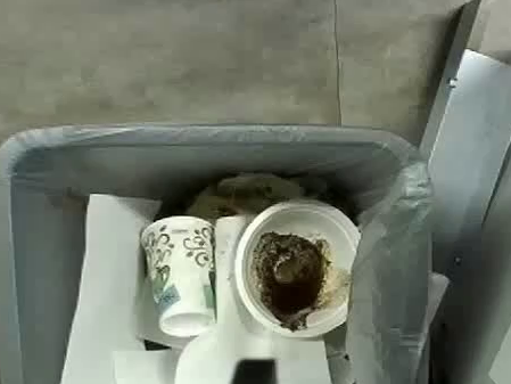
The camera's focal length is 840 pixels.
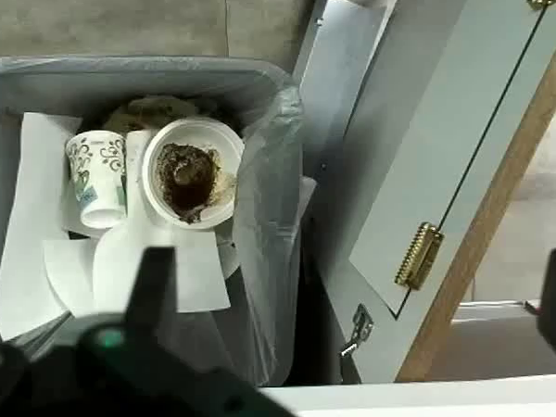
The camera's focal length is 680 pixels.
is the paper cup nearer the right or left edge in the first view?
Left
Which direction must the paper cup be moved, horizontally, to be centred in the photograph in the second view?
Right
